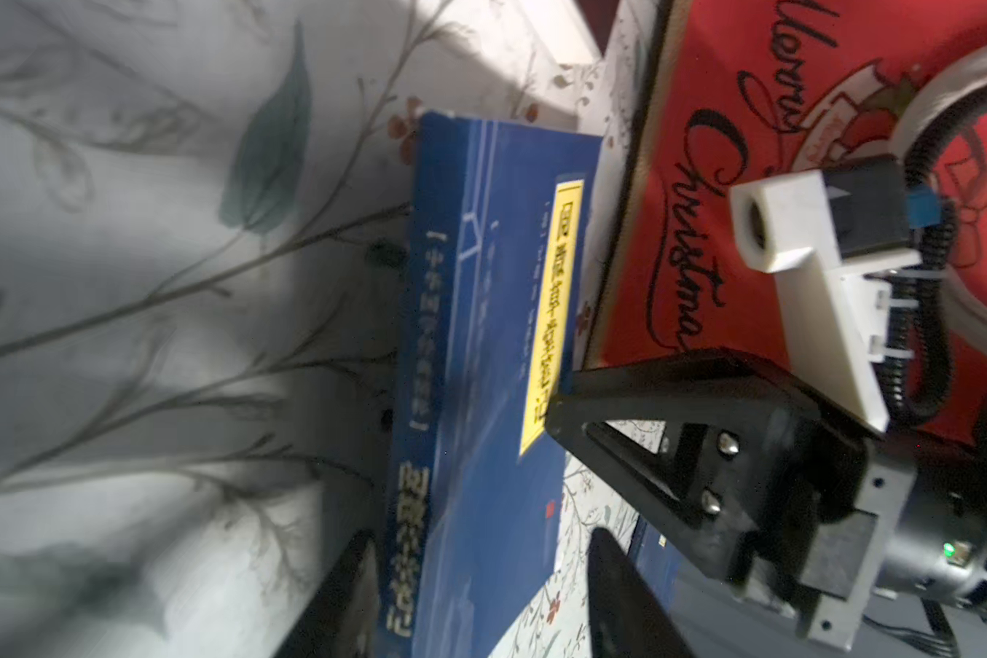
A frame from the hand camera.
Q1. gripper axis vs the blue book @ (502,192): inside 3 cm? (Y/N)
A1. N

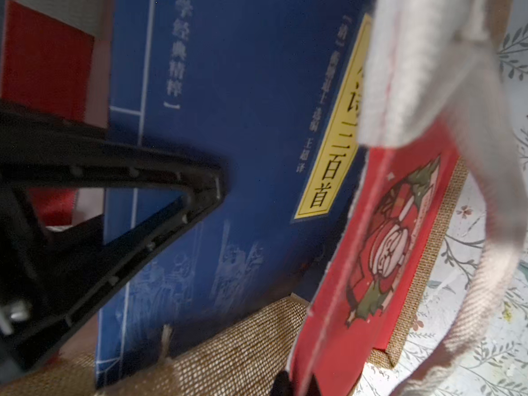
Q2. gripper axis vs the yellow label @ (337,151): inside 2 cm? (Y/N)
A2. N

